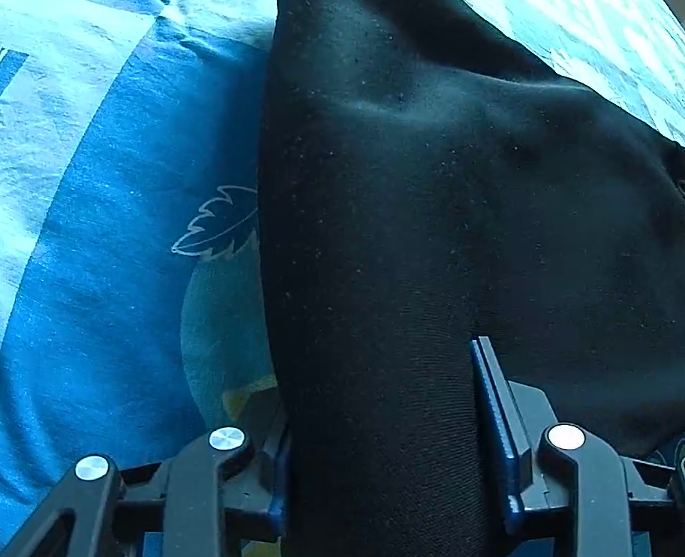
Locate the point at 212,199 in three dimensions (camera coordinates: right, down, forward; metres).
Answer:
(-0.042, -0.025, 0.142)

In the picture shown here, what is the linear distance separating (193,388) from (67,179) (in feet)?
0.241

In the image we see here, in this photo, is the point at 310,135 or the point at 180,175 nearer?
the point at 310,135

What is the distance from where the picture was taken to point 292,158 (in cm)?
10.0

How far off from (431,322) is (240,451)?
45mm

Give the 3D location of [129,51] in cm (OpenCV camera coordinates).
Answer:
(-8.4, -8.3, 14.8)

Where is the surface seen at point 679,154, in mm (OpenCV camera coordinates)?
(208, -74, 223)

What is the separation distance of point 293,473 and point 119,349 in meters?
0.064

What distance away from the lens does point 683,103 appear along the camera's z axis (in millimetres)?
488

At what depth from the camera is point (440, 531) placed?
0.070 m

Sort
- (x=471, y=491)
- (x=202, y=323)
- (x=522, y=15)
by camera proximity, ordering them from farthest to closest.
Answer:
(x=522, y=15), (x=202, y=323), (x=471, y=491)

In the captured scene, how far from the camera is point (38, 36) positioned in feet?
0.432

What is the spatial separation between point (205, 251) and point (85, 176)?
4.6cm

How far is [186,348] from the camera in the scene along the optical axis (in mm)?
123

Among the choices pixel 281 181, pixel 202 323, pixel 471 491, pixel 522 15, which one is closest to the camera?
pixel 471 491

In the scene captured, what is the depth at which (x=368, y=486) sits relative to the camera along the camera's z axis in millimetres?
74

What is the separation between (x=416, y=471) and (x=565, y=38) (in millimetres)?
415

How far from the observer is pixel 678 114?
44.6cm

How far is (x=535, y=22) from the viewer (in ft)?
1.063

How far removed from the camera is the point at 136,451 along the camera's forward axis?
0.106 metres

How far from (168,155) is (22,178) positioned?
0.050 meters

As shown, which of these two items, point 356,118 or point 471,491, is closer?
point 471,491

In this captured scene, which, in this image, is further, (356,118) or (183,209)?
(183,209)
